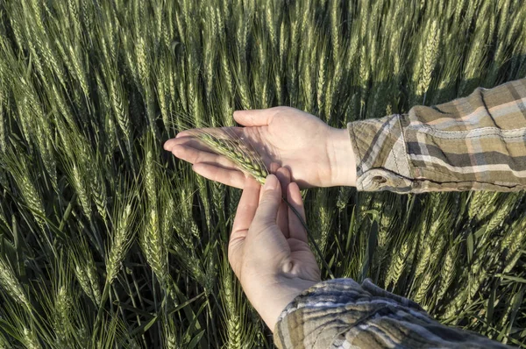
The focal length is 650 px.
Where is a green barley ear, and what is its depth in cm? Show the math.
Location: (234, 152)
Endpoints: (196, 129), (267, 174)
Size in the image = √((267 − 196)² + (174 − 129)²) = 84 px
True size ≈ 8.7 cm
Distance from the camera = focal length × true size / size in the image = 650 × 8.7 / 84 = 67.3 cm
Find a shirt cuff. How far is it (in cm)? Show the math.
Location: (380, 154)
Endpoints: (371, 119), (391, 190)
Size in the image = √((391 − 371)² + (190 − 119)²) = 74 px
True size ≈ 7.8 cm
Distance from the camera = focal length × true size / size in the image = 650 × 7.8 / 74 = 68.5 cm
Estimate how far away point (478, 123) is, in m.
0.679
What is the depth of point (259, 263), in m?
0.587
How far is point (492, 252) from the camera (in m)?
0.776
